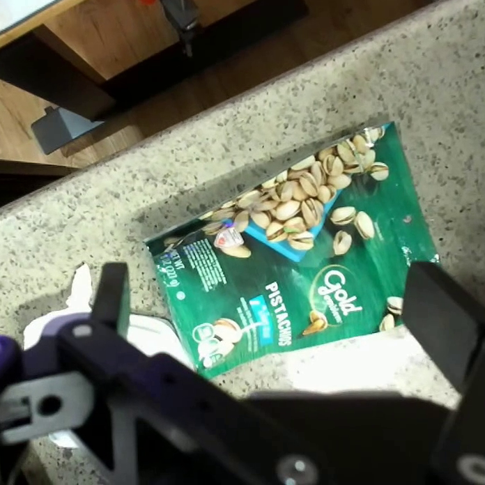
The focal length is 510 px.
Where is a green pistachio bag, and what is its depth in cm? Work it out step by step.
Pixel: (281, 270)
Edge pixels: (166, 297), (421, 214)
Size in pixels = sqrt((421 - 166)**2 + (297 - 214)**2) = 268 px
Physical size ~ 19.6 cm
Distance = focal length * physical size / size in pixels = 510 * 19.6 / 268 = 37.3 cm
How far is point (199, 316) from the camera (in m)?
0.341
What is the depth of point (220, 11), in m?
1.103
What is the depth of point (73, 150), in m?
1.202
